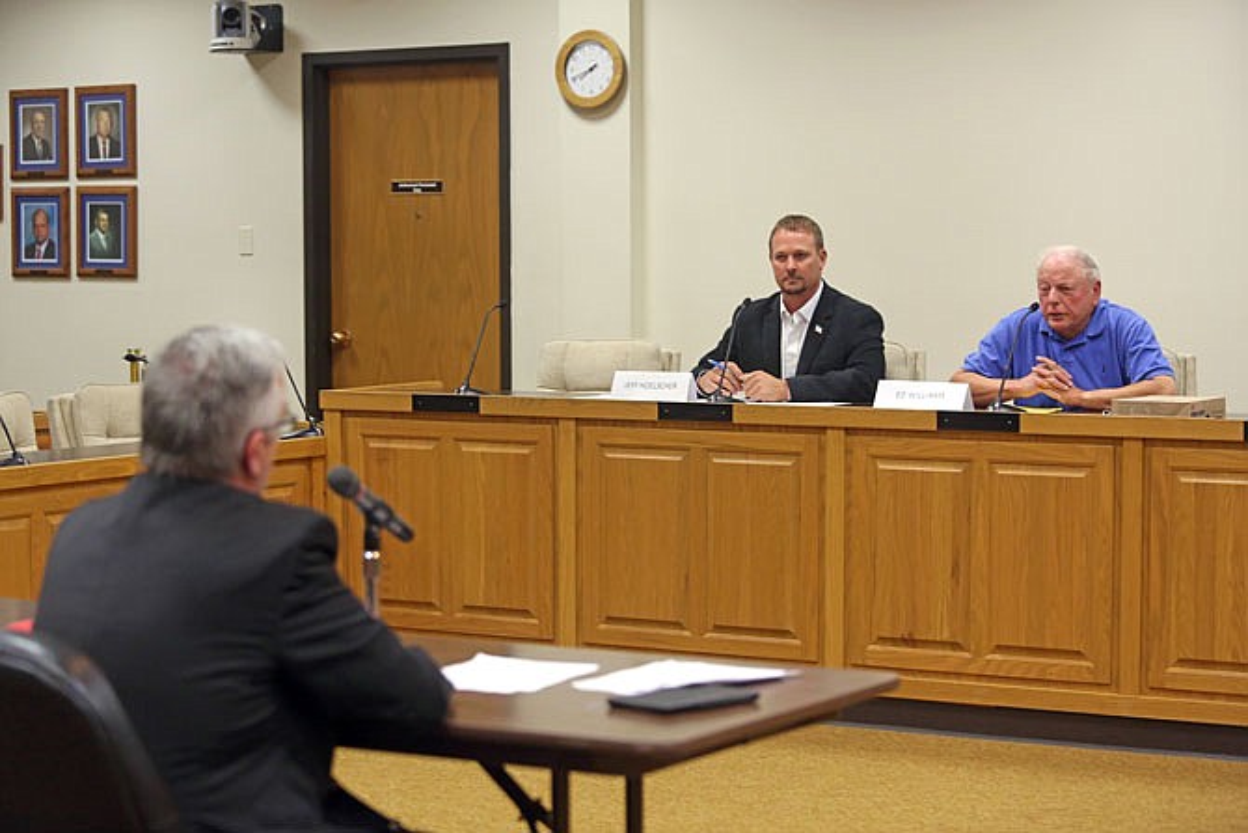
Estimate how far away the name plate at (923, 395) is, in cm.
554.7
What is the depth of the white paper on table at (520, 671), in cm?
291.4
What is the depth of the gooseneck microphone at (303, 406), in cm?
641.4
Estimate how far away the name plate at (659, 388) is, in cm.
594.1
